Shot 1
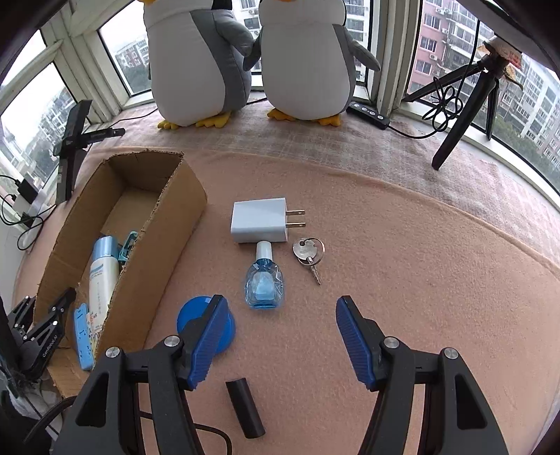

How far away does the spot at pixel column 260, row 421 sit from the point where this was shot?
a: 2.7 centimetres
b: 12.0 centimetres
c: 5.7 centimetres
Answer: b
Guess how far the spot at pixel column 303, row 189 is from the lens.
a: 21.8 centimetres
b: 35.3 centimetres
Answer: a
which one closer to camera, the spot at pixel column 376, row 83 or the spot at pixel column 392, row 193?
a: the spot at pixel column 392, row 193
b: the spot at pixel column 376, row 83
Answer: a
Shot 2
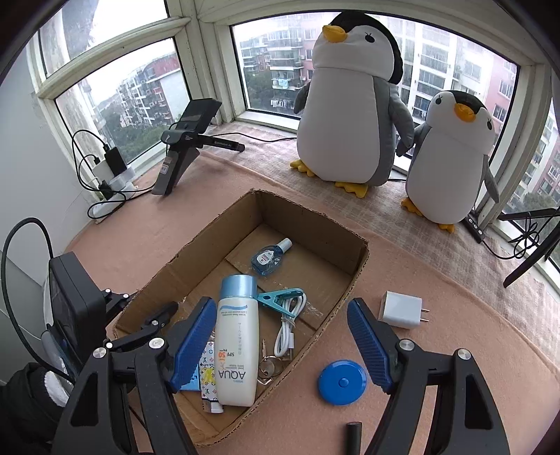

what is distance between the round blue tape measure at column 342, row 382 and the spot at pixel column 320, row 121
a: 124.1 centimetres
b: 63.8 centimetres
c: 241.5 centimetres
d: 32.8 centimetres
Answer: d
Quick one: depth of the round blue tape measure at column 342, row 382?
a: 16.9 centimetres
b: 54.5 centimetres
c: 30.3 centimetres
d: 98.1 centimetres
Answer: a
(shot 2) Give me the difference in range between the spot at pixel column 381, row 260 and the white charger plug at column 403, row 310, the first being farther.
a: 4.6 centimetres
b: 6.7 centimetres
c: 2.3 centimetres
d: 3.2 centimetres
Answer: b
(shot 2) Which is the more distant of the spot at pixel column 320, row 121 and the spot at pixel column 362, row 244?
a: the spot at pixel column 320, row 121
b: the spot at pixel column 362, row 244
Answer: a
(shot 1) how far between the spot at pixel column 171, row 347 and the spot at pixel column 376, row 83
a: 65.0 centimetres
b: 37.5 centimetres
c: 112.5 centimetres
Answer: b
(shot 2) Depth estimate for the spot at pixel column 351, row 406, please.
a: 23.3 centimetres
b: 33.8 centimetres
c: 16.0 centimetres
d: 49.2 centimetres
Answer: c
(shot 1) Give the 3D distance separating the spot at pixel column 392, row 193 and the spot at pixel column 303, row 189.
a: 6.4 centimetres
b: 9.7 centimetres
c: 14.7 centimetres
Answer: b
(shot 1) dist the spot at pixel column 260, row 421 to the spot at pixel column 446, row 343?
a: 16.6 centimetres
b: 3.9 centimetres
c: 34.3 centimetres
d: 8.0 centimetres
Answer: a
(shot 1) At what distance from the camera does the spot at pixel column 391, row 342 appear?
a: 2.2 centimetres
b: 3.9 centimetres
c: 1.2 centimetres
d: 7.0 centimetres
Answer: d
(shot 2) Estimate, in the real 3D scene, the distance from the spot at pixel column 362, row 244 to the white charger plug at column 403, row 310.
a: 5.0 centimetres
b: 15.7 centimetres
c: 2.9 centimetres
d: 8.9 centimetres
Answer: d
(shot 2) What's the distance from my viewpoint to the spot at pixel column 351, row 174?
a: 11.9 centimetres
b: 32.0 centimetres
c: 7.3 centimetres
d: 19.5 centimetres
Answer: b
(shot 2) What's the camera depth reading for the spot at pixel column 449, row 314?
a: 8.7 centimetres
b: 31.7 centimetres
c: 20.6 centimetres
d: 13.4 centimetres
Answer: c
